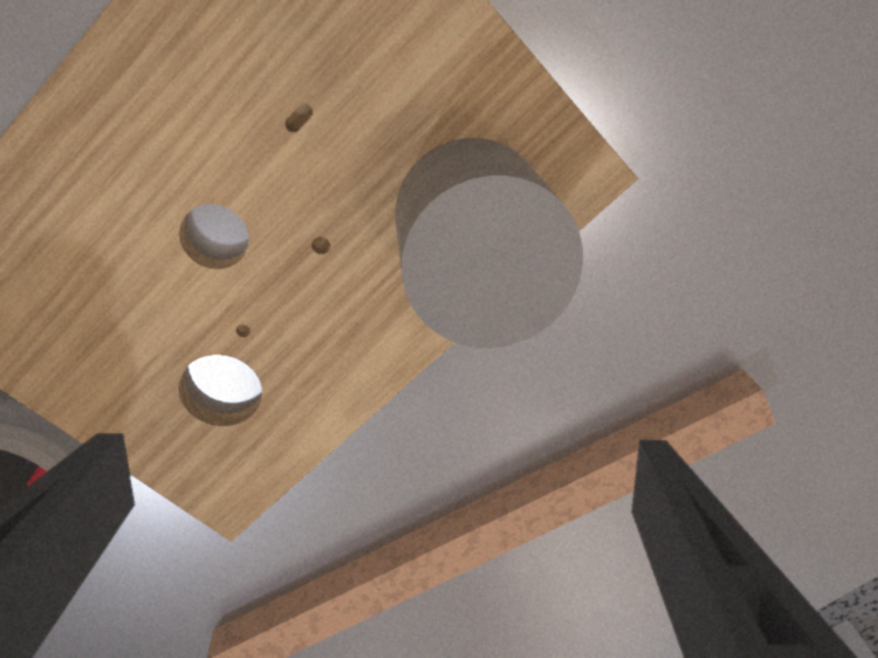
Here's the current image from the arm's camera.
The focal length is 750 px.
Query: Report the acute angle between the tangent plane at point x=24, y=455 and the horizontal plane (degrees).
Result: 89 degrees
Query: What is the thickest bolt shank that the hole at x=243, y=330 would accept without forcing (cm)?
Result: 0.5 cm
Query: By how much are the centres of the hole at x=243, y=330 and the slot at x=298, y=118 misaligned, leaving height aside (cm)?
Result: 7.6 cm
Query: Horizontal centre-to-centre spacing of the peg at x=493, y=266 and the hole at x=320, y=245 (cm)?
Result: 5.1 cm
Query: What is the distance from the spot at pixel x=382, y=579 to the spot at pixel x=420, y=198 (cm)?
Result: 17.1 cm
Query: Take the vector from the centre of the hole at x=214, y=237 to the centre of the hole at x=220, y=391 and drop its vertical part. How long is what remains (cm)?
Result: 5.9 cm
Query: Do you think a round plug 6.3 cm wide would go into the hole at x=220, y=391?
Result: no
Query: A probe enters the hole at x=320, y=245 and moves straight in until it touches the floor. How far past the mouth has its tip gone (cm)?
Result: 0.6 cm
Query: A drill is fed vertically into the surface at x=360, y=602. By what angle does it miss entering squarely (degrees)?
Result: 0 degrees
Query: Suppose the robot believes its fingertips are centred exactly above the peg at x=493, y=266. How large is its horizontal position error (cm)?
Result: 3.4 cm
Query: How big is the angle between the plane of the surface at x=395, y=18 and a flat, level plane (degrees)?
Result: 0 degrees
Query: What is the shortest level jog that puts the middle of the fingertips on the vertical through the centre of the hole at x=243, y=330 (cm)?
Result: 6.8 cm
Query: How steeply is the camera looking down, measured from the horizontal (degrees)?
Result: 64 degrees
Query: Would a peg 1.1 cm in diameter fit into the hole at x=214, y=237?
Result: yes
